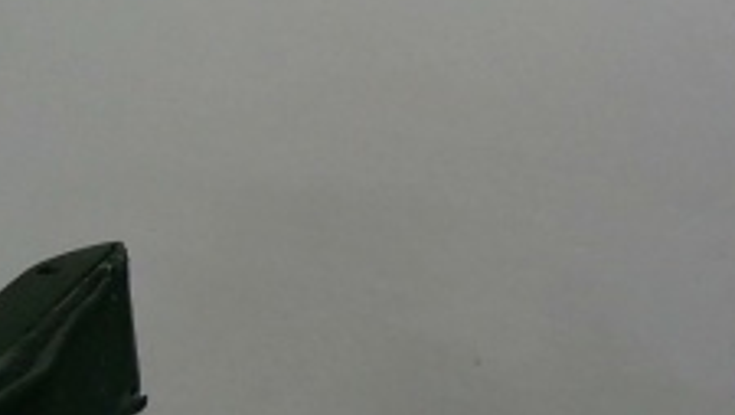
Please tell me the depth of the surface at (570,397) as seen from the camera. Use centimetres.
15.7 centimetres
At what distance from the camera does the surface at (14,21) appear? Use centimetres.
24.9 centimetres
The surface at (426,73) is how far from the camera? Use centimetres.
22.7 centimetres
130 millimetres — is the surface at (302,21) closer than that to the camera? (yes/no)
No
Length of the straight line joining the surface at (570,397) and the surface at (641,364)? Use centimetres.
2.0 centimetres
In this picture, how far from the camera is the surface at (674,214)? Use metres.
0.190 metres
